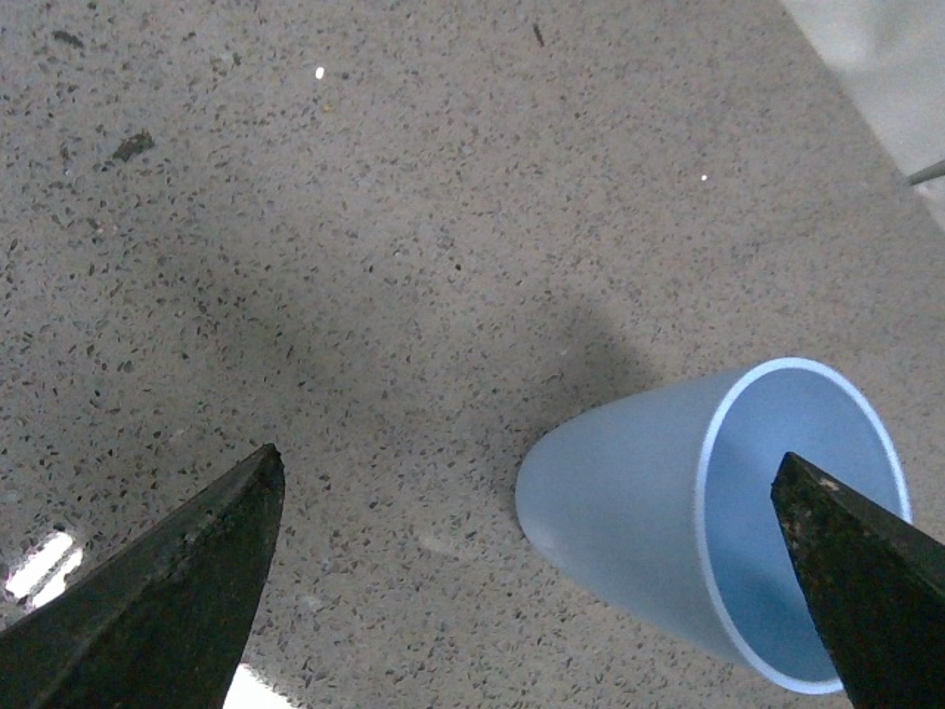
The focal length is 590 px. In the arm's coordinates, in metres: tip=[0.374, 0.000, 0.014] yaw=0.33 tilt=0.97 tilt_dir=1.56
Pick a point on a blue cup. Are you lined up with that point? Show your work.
Blue cup: pixel (644, 495)
Spot straight below the gripper: (347, 524)
Gap right in the image: about 0.046 m
Gap up in the image: about 0.002 m
Image right, in the arm's axes = (cos(yaw), sin(yaw)) = (cos(0.33), sin(0.33)) = (0.946, 0.324)
Image up, in the arm's axes = (-sin(yaw), cos(yaw)) = (-0.324, 0.946)
Move = gap right * image right + gap up * image up = 0.046 * (0.946, 0.324) + 0.002 * (-0.324, 0.946) = (0.043, 0.017) m
Target = tip + move = (0.374, 0.000) + (0.043, 0.017) = (0.417, 0.017) m
Distance to move = sqrt(0.043^2 + 0.017^2) = 0.046 m
Lined up (within 0.02 m)? 0.046 >= 0.02, so no
